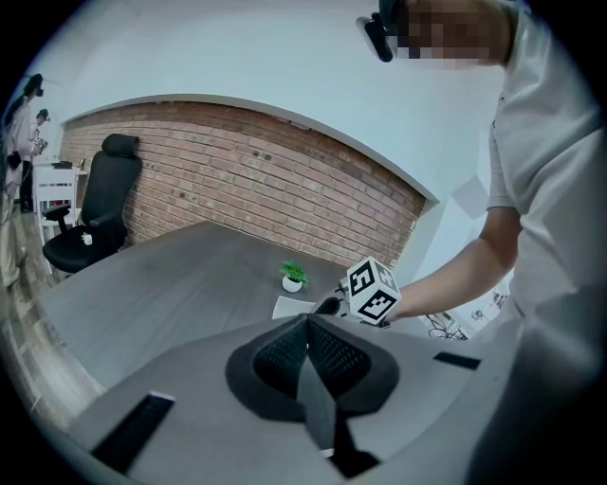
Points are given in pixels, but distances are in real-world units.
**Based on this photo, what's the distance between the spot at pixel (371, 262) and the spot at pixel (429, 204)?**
998 millimetres

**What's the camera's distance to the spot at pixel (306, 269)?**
654 millimetres

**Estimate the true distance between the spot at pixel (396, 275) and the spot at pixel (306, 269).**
710 millimetres

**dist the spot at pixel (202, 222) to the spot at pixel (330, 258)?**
791 millimetres

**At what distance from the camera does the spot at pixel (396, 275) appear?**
908 millimetres

